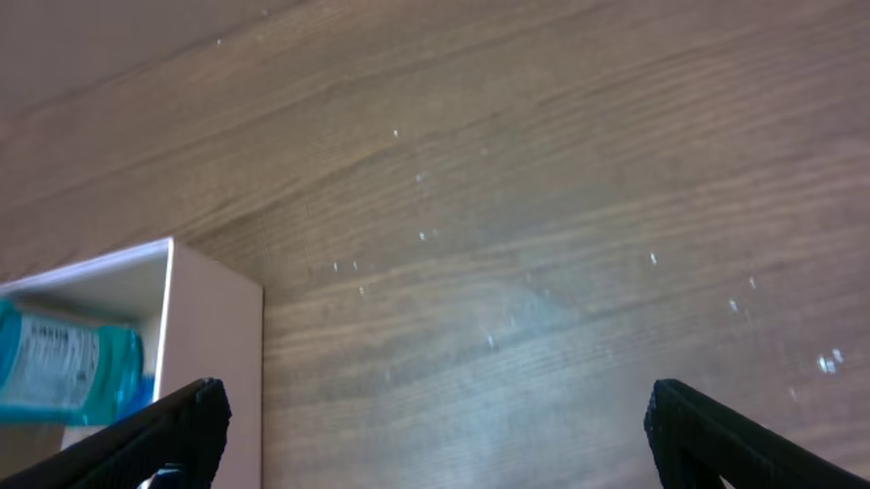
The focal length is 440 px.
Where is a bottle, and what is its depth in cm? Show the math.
Location: (71, 364)
Endpoints: (67, 424), (71, 322)
Apparent span = √((71 − 67)² + (424 − 322)²) = 102 px
Physical span ≈ 7.4 cm
Depth = focal length × physical span ÷ apparent span = 440 × 7.4 ÷ 102 = 31.9 cm
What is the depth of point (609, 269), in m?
0.31
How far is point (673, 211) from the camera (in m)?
0.31
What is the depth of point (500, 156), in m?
0.37
